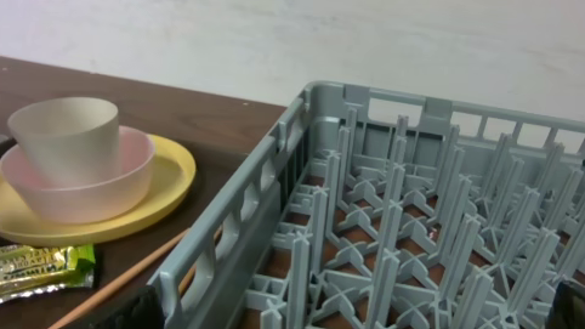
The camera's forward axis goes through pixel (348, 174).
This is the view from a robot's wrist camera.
With the camera at the origin and axes x right, y down, z forward, what are the coordinates of the white cup in centimeters?
(-22.2, -2.5, 29.2)
